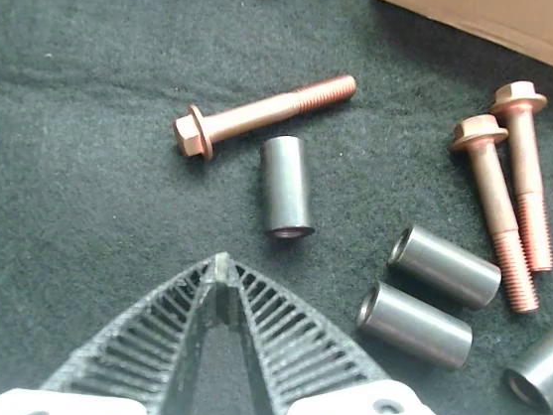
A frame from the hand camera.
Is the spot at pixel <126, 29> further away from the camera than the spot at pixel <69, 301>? yes
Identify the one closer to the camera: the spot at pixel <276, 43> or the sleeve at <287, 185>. the sleeve at <287, 185>
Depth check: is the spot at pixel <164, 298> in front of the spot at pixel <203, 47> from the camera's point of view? yes
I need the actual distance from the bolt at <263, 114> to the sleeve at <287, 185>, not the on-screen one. 0.030 m
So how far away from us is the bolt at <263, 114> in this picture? 0.168 m
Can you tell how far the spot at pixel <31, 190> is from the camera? 0.162 m
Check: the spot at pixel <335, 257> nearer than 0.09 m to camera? no
